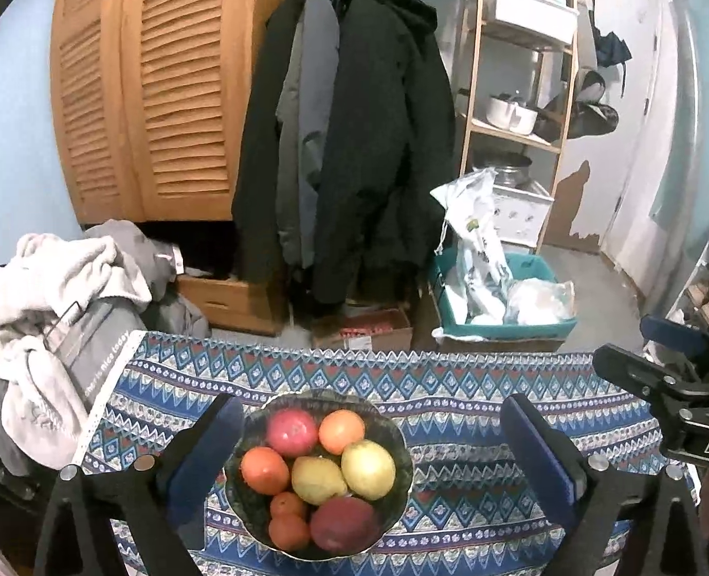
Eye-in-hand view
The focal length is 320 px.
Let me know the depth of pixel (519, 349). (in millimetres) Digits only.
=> 657
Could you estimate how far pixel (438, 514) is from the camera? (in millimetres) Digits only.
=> 308
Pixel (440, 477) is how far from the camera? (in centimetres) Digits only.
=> 35.0
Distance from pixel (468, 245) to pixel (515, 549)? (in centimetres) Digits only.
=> 56.8
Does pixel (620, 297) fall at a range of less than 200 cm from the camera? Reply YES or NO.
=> YES
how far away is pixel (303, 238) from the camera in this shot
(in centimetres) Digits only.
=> 65.5
